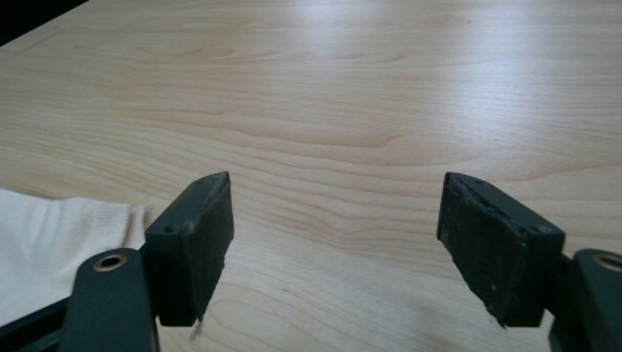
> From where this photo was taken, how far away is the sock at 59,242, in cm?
approximately 16.8 centimeters
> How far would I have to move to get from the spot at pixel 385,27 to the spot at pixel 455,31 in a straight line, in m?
approximately 0.062 meters
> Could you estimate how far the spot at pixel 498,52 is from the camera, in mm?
approximately 237 millimeters
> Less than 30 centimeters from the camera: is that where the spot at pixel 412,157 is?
yes
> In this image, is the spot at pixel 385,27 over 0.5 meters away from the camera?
no
